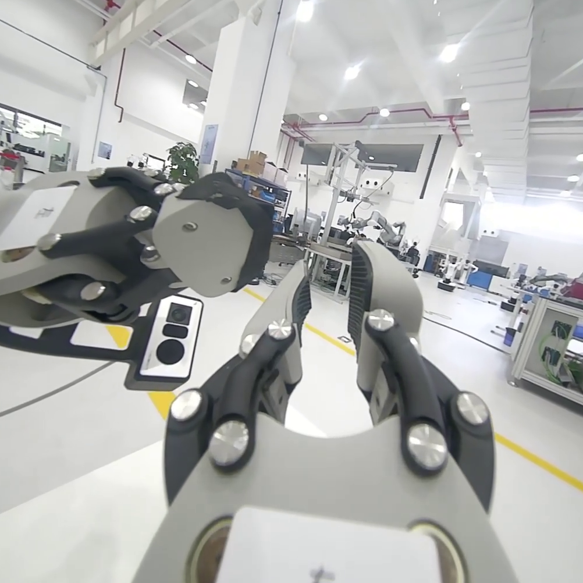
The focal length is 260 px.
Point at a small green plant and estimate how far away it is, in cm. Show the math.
Pixel: (182, 157)
Edge pixels: (169, 163), (198, 163)
Span in the image = 198 - 169 = 29 px
True span ≈ 54.2 cm
Distance from the camera = focal length × true span / span in the image = 260 × 54.2 / 29 = 485.9 cm
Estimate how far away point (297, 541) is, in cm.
4.4
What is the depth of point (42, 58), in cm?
552.5
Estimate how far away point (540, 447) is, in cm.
169.2
